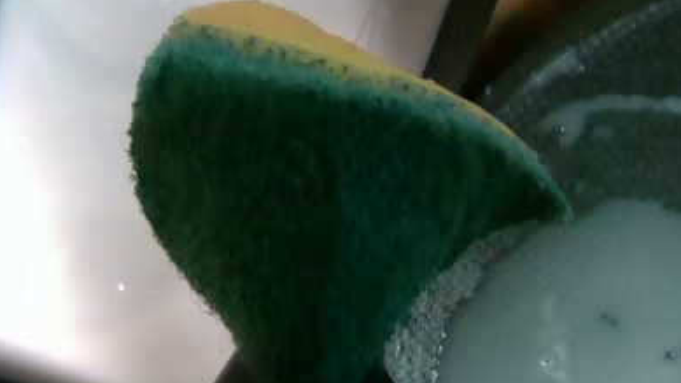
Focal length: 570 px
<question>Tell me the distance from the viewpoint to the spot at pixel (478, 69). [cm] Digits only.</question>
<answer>22.6</answer>
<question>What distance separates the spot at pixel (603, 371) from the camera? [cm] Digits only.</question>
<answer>26.0</answer>
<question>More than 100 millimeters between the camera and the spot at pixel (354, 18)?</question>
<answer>Yes</answer>
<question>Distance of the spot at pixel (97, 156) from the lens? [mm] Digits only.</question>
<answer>231</answer>
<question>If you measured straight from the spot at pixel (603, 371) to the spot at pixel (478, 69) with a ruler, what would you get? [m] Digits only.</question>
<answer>0.145</answer>
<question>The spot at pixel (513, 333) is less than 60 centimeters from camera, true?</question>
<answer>Yes</answer>
